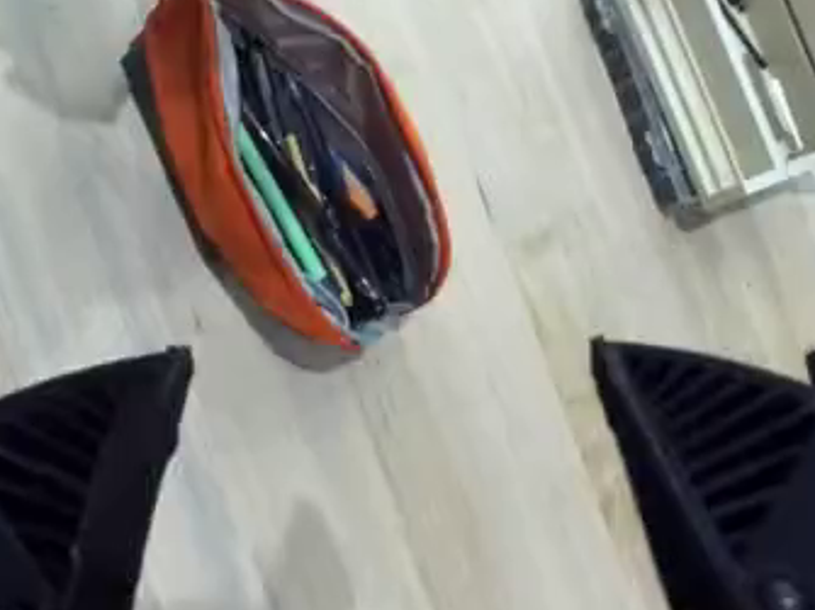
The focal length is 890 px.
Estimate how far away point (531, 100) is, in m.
0.636
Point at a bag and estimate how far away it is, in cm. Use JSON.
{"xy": [285, 137], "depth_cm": 51.6}
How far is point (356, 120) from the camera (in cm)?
51.1
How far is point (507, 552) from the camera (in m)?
0.558
